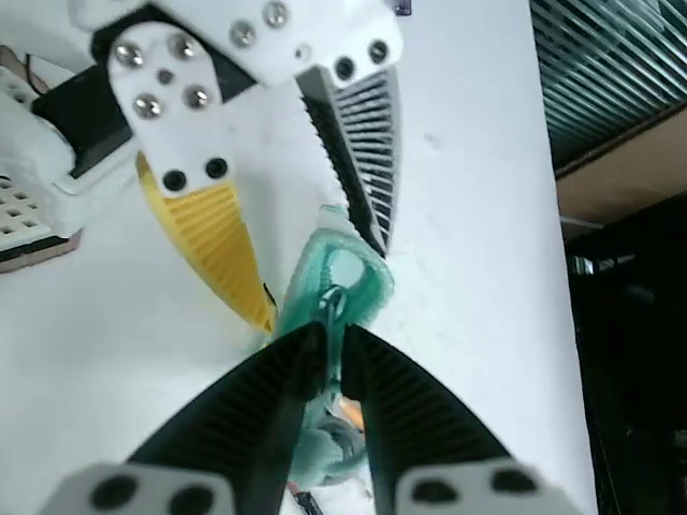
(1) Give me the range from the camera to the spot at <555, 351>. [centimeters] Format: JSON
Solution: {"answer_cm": 48.8}
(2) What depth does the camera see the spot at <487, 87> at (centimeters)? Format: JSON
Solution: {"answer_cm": 49.6}
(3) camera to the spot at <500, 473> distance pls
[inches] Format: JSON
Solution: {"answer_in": 3.1}
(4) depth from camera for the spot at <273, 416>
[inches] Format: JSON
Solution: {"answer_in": 3.9}
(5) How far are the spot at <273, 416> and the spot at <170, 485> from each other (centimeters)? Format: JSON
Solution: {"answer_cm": 2.7}
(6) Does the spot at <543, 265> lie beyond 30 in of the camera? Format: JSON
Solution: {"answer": false}
